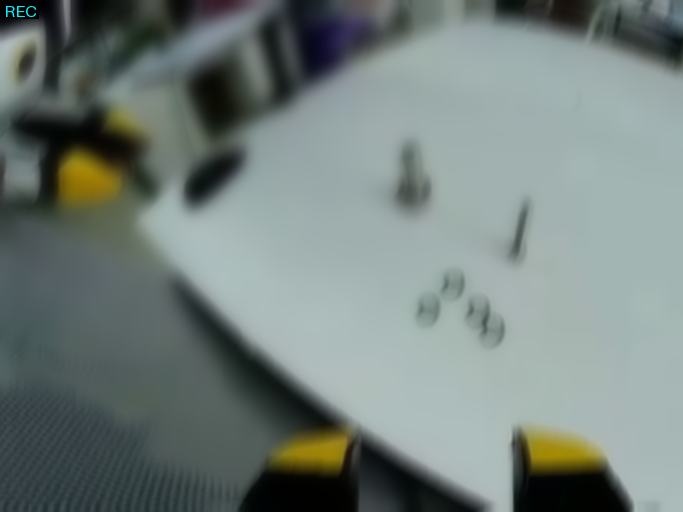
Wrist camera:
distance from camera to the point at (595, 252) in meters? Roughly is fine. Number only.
0.26
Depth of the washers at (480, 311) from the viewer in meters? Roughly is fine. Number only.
0.26
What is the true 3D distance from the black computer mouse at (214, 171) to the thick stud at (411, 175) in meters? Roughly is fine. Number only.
0.31
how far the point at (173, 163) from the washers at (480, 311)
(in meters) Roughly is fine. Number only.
2.10
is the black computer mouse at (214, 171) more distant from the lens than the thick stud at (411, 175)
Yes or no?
Yes.
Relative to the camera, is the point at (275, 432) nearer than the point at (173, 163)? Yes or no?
Yes.
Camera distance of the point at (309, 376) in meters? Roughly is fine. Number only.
0.26
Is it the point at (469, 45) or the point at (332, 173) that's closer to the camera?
point at (332, 173)
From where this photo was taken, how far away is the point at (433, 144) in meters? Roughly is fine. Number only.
0.43
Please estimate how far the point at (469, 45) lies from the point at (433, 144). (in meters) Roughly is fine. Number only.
0.49
